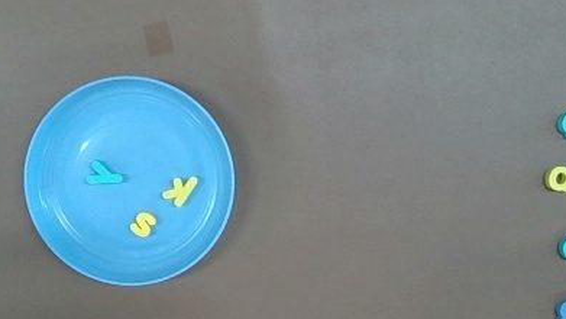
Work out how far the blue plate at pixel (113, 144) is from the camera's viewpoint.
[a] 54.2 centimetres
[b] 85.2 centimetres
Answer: [a] 54.2 centimetres
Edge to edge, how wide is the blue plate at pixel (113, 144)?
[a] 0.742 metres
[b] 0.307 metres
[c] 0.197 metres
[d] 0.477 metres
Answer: [c] 0.197 metres
